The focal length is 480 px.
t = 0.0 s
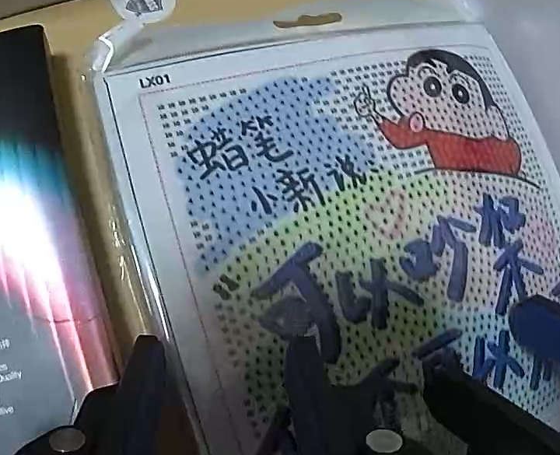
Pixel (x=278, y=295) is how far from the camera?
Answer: 13.6cm.
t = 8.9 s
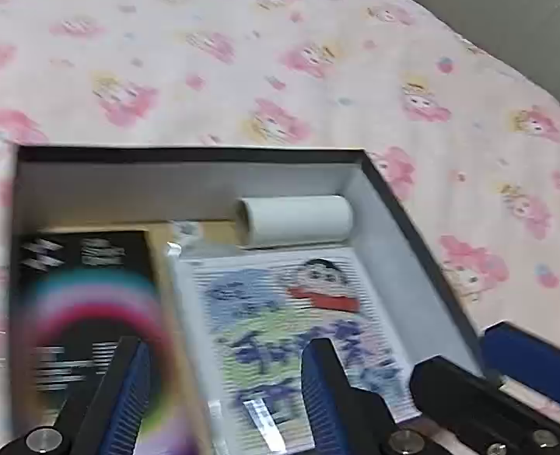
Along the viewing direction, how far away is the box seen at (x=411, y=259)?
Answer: 37.6cm.
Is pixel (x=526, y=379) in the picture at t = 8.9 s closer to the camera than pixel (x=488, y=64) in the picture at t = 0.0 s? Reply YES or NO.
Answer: YES.
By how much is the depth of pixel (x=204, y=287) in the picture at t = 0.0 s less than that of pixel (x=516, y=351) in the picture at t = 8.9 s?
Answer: 2.6cm.
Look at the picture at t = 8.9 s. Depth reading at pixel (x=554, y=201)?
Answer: 55.4cm.
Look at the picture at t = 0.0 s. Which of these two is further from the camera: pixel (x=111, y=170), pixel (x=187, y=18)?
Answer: Pixel (x=187, y=18).
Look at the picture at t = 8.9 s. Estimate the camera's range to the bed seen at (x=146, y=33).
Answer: 65.1cm.
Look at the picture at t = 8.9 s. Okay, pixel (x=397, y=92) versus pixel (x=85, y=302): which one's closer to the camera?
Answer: Pixel (x=85, y=302).
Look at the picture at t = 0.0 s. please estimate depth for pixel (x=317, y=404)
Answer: 9.0cm.
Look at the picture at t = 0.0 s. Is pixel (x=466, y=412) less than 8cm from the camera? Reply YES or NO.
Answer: NO.
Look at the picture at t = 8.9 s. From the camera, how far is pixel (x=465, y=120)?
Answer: 64.2cm.
